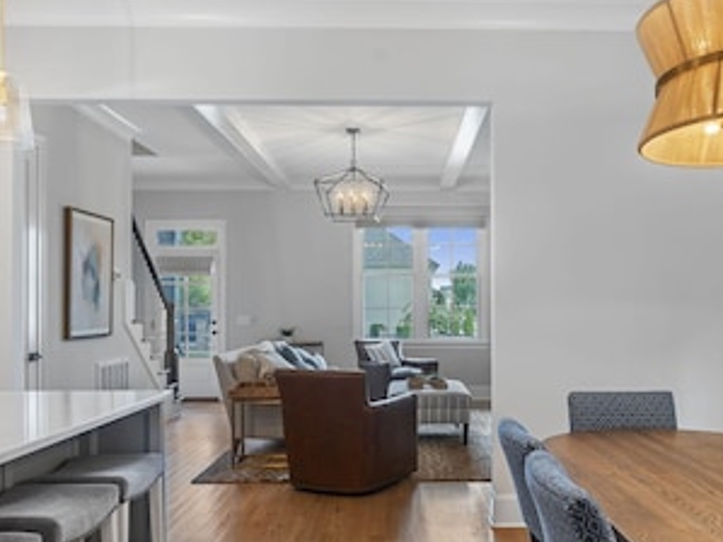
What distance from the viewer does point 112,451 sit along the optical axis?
10.4ft

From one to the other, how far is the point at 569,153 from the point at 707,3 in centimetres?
248

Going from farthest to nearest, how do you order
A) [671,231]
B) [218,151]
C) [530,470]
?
1. [218,151]
2. [671,231]
3. [530,470]

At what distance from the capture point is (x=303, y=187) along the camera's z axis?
9492mm

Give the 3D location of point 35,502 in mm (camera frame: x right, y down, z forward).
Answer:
(-979, 702, 2342)

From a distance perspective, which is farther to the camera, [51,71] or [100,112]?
[100,112]

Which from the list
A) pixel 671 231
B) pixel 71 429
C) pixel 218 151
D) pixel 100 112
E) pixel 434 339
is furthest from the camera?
pixel 434 339

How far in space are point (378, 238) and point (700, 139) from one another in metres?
7.53

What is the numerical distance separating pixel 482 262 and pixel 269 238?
270 cm

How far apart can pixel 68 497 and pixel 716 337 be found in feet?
10.7

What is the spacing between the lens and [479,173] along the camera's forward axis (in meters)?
8.41

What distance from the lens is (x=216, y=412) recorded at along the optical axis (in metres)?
8.62

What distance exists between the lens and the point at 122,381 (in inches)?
254

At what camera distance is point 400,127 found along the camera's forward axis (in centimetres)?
656

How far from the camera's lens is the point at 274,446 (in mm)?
6494

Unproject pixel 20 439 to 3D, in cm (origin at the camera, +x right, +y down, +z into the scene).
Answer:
(-92, 46, 211)

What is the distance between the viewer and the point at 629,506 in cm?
176

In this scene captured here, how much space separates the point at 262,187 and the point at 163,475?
21.9 ft

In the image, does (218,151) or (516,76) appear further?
(218,151)

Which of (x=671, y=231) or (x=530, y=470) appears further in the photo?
(x=671, y=231)

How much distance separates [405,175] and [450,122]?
2.53 m

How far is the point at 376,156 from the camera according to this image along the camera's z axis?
7807 mm

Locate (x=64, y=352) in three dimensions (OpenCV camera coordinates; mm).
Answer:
(-2056, 573, 5420)
